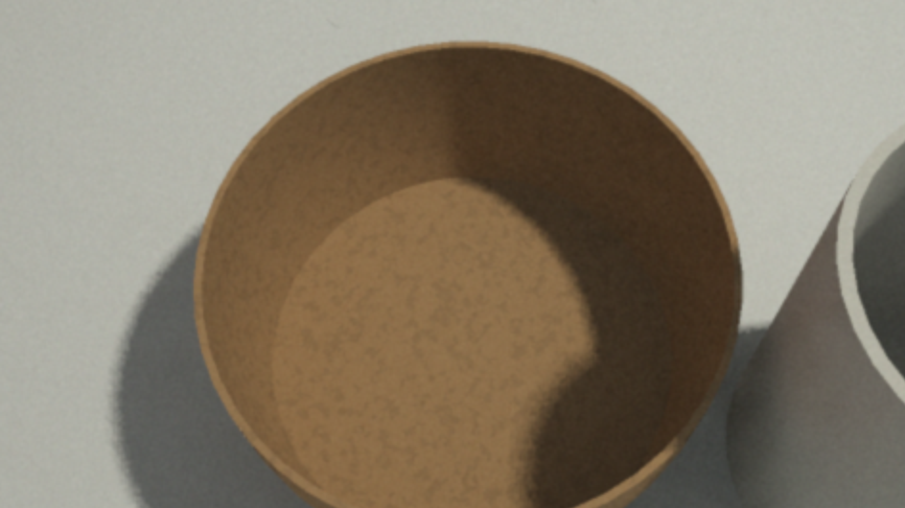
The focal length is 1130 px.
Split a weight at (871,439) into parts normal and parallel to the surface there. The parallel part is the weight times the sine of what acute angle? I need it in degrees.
90 degrees
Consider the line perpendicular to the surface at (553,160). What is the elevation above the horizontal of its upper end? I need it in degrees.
12 degrees
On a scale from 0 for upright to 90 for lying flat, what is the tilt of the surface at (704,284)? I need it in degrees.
6 degrees
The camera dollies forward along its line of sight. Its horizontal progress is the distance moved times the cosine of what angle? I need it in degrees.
64 degrees
